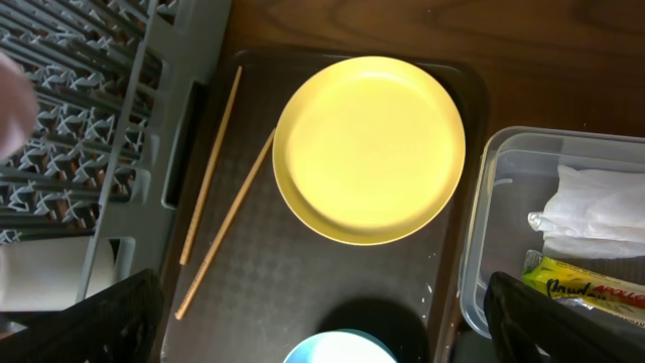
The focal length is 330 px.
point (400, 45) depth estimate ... 13.5 in
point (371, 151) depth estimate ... 13.1 in
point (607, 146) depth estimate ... 8.1 in
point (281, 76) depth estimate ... 14.8 in
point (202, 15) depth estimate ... 14.6 in
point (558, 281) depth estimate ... 10.3 in
